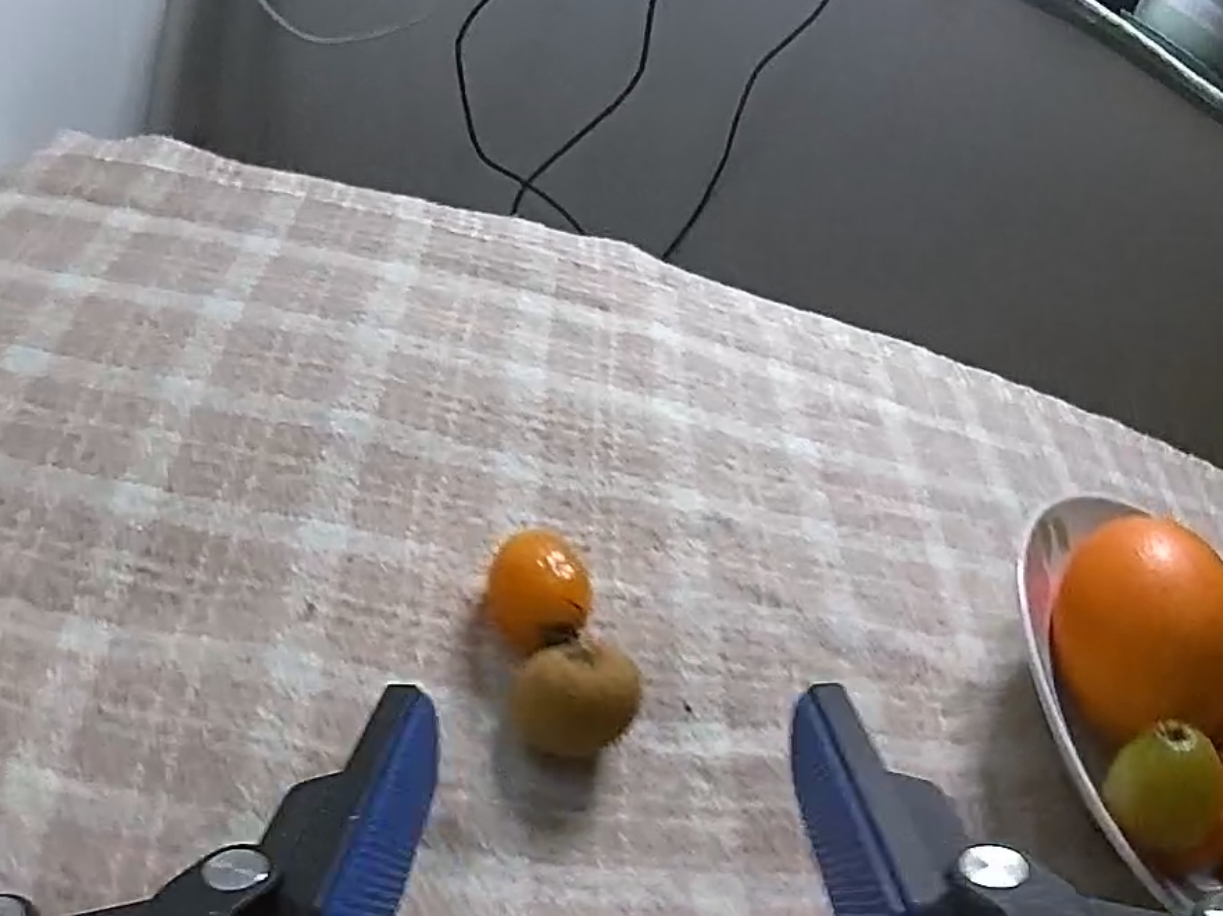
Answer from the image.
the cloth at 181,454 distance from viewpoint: 19.9 centimeters.
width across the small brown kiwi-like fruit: 2.7 centimeters.
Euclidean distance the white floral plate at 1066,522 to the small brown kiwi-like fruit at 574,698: 19.4 centimeters.
